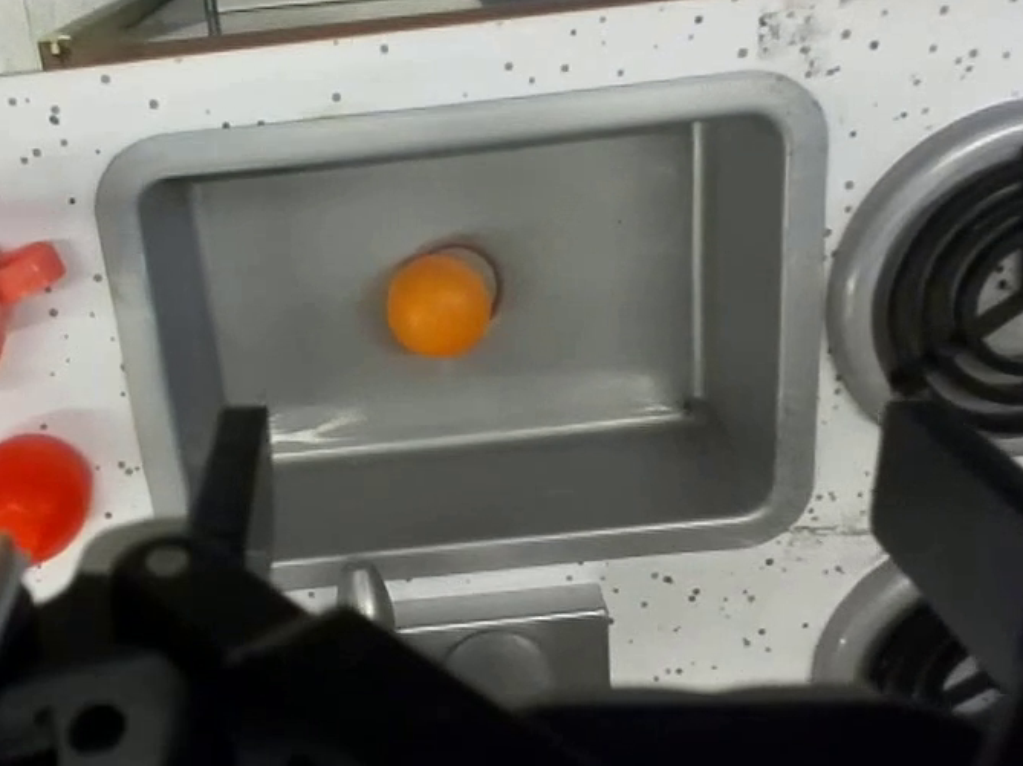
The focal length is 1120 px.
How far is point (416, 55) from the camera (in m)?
0.37
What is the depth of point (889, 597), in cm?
43.9
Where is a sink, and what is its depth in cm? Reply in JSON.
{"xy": [572, 210], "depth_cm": 46.0}
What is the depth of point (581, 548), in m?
0.44
